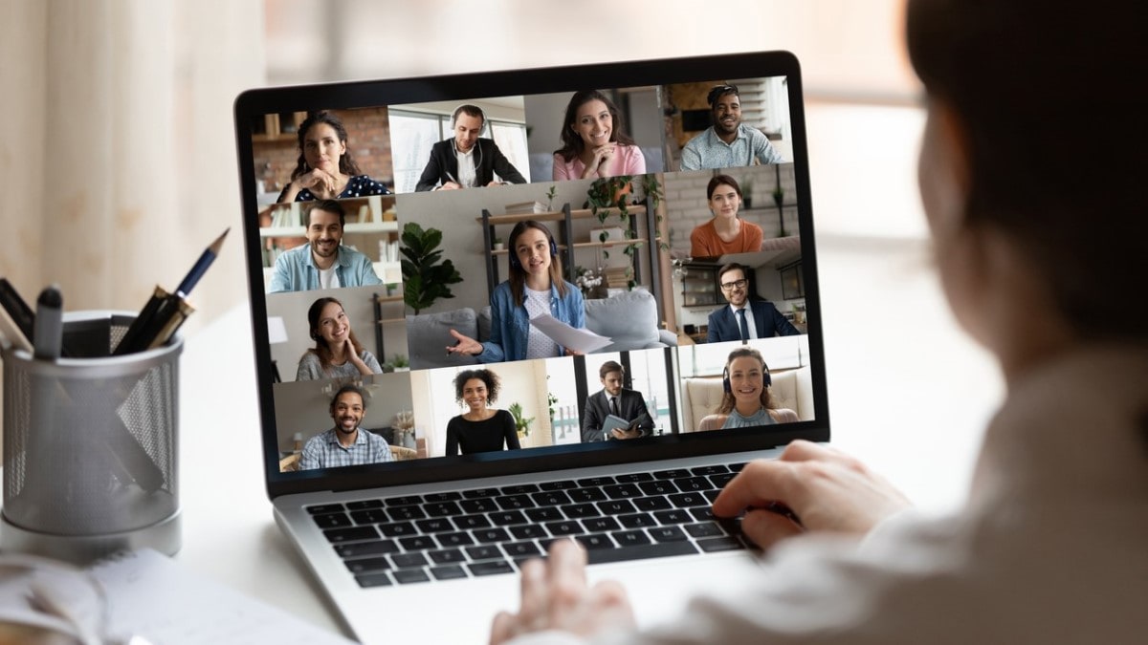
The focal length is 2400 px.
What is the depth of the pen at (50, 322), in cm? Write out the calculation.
Opposite edges: (50, 285), (47, 360)
Actual size across the line of sight ≈ 3.5 cm
Size in the image = √((50 - 47)² + (360 - 285)²) = 75 px
Distance = focal length × actual size / size in the image = 2400 × 3.5 / 75 = 112.0 cm
